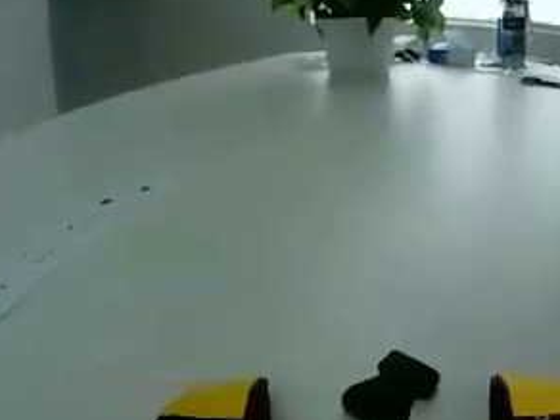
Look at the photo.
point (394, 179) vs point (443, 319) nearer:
Point (443, 319).
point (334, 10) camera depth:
74.0 cm.
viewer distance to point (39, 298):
19.8 cm.
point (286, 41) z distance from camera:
221.1 cm.
